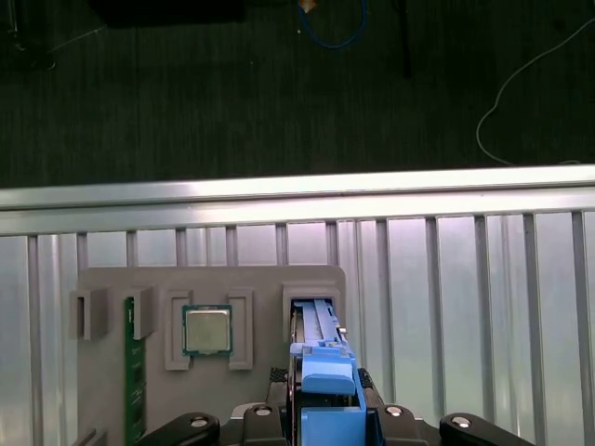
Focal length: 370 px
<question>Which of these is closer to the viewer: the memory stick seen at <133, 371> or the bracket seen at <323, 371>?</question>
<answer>Looking at the memory stick seen at <133, 371> and the bracket seen at <323, 371>, what sits nearer the lens is the bracket.</answer>
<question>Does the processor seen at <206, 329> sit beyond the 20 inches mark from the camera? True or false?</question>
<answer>False</answer>
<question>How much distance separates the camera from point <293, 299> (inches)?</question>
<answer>The depth of point <293, 299> is 10.2 inches.</answer>
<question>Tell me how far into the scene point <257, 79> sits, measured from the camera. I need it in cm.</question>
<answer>Looking through the camera, point <257, 79> is about 111.6 centimeters away.</answer>
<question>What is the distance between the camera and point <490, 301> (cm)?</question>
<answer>Measured from the camera, point <490, 301> is 29.1 centimeters away.</answer>
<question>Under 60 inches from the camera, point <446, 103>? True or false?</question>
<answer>True</answer>
